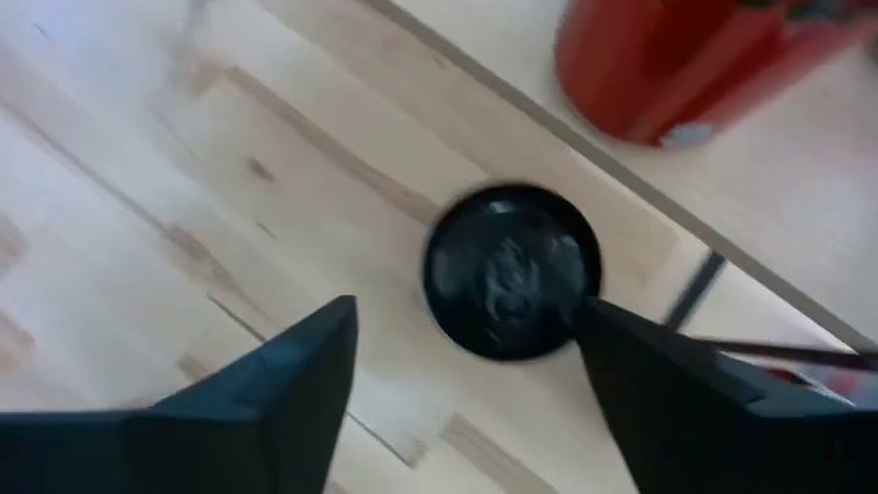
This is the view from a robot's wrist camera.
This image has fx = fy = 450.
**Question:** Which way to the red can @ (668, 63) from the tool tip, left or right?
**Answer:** Confirmed: right.

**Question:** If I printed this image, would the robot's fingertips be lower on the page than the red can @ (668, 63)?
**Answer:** Yes.

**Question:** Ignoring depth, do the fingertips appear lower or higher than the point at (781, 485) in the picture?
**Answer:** In the picture, the fingertips appear higher than the point at (781, 485).

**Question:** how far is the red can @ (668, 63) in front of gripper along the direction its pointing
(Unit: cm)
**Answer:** 1.5 centimeters along the approach axis.

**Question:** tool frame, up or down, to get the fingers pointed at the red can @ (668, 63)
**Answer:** The gripper should go up.

